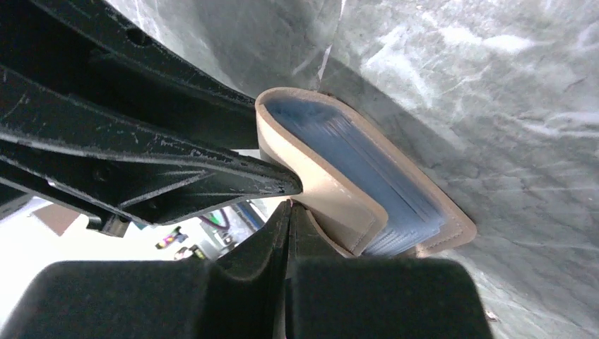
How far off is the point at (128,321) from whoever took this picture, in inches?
about 1.1 inches
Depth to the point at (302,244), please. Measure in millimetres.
about 89 millimetres
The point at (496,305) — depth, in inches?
about 4.8 inches
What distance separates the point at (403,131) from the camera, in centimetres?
about 10.1 centimetres
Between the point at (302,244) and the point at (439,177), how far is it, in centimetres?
about 5.1 centimetres
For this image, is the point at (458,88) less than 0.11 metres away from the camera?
yep
